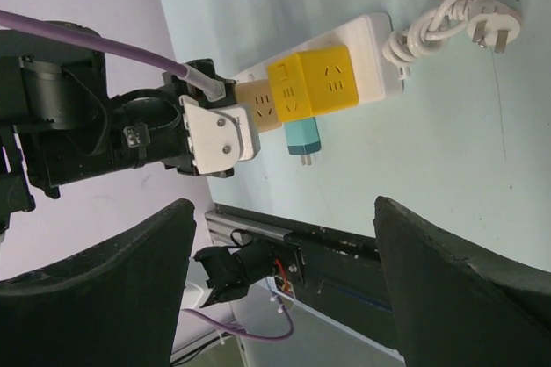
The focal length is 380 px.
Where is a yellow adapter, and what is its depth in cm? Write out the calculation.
Position in the image: (311, 75)
Edge pixels: (272, 92), (354, 73)
Size in the image = √((354 - 272)² + (92 - 73)²) = 84 px
True size ≈ 8.0 cm
Distance = focal length · true size / size in the image = 380 · 8.0 / 84 = 36.2 cm
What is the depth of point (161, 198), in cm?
88.2
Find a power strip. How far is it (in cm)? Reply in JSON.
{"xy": [363, 34], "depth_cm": 34.0}
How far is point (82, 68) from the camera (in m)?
0.246
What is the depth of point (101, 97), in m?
0.265
